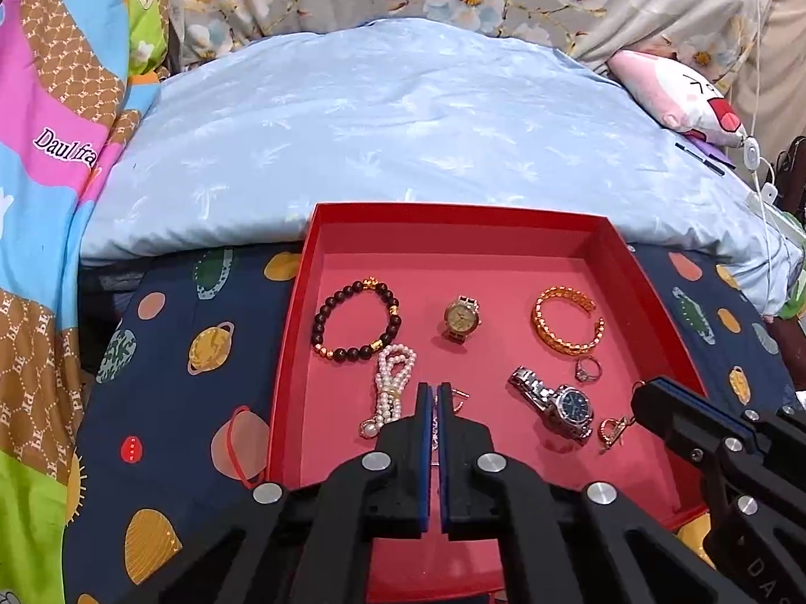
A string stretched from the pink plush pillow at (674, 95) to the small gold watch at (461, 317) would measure 34.9 inches.
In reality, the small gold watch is 1.1 inches wide.
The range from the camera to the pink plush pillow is 24.5 inches.
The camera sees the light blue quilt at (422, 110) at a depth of 16.0 inches.
